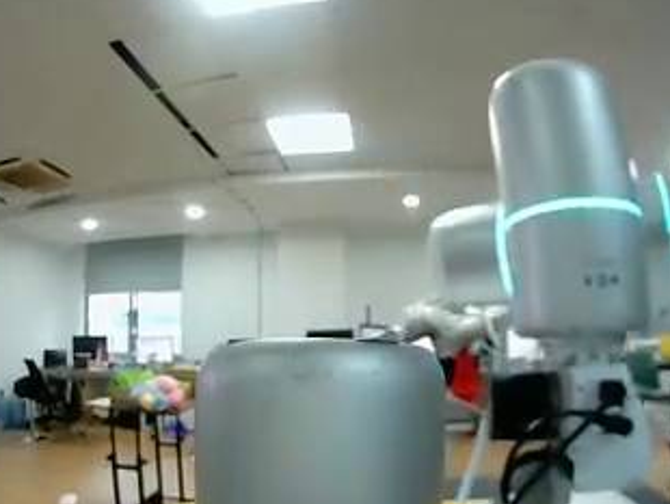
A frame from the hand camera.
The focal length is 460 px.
Query: Is the surface at (260, 107) further back in the scene than the surface at (394, 150)?
Result: nope
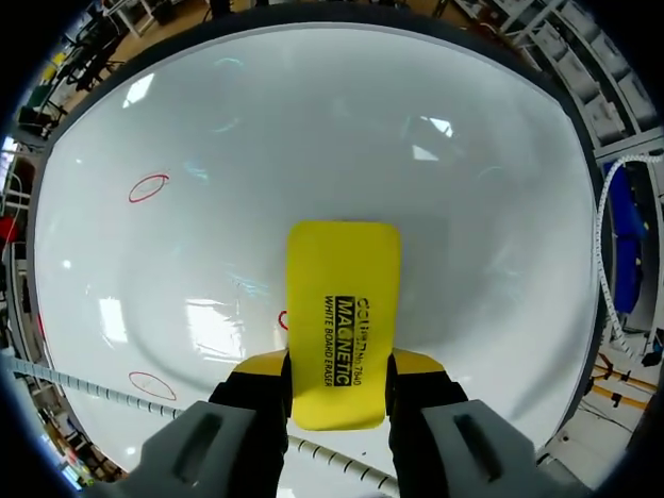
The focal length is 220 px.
Query: Is the yellow eraser located at (343, 314) further back in the scene than the whiteboard located at (470, 206)?
Result: nope
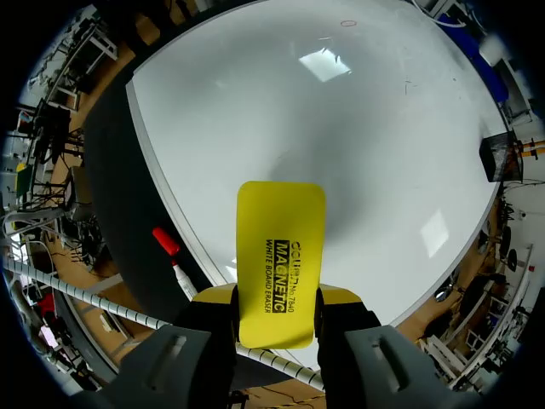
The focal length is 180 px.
Query: Is the red-capped marker located at (171, 249) further back in the scene than the yellow rectangular whiteboard eraser located at (280, 256)?
Result: yep
